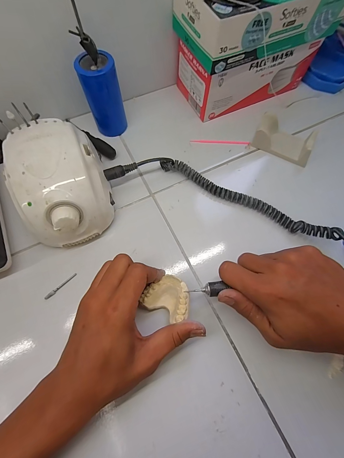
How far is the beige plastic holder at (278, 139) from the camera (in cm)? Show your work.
Edge pixels: (257, 128), (312, 150)
Real span ≈ 9.3 cm
Span in the image = √((312 - 257)² + (150 - 128)²) = 59 px
Focal length ≈ 220 px
Distance = focal length · real span / span in the image = 220 · 9.3 / 59 = 34.7 cm
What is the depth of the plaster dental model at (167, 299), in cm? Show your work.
Edge pixels: (143, 290), (187, 317)
Real span ≈ 6.0 cm
Span in the image = √((187 - 143)² + (317 - 290)²) = 52 px
Distance = focal length · real span / span in the image = 220 · 6.0 / 52 = 25.4 cm
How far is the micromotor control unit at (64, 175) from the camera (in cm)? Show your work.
Edge pixels: (34, 120), (80, 243)
Real span ≈ 16.8 cm
Span in the image = √((80 - 34)² + (243 - 120)²) = 131 px
Distance = focal length · real span / span in the image = 220 · 16.8 / 131 = 28.2 cm
